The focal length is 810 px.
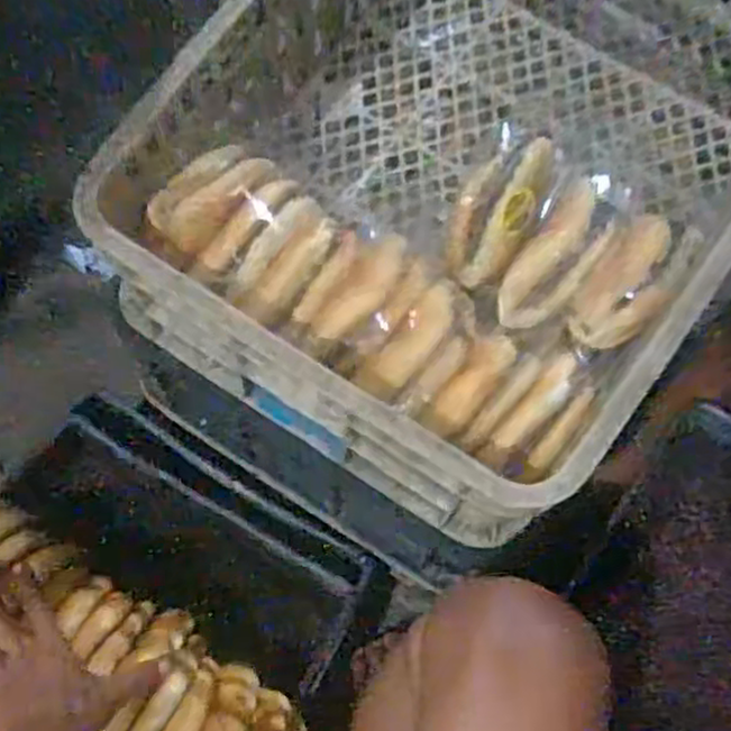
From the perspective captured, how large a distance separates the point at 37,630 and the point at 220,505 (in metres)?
0.279

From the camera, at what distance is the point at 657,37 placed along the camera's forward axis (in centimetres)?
90.6

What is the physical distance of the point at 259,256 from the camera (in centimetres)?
67.8

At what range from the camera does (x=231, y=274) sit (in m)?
0.667

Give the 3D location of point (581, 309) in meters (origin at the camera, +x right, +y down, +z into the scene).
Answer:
(0.171, -0.036, 0.703)

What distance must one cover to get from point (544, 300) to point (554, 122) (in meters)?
0.217

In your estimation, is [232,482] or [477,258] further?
[232,482]

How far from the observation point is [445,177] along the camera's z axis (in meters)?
0.823

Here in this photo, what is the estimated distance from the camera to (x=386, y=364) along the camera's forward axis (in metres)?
0.652

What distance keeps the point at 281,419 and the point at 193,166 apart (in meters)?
0.210

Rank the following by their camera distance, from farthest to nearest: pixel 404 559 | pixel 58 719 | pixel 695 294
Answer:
pixel 404 559 > pixel 695 294 > pixel 58 719

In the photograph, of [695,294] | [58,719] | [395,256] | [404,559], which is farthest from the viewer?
[404,559]

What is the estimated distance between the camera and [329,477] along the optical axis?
0.817m

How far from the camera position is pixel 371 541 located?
800 millimetres

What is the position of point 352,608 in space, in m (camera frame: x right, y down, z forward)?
(-0.014, 0.250, 0.799)

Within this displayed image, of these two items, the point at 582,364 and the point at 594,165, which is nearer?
the point at 582,364

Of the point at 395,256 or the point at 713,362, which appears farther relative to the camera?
the point at 713,362

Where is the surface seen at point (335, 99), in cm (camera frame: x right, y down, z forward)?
(-3.4, -23.8, 85.2)

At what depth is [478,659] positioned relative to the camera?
41.0 cm

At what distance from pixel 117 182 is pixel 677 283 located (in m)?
0.422

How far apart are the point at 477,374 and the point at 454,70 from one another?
0.359 m

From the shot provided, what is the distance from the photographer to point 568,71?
0.876m

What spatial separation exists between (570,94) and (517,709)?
63.6 centimetres
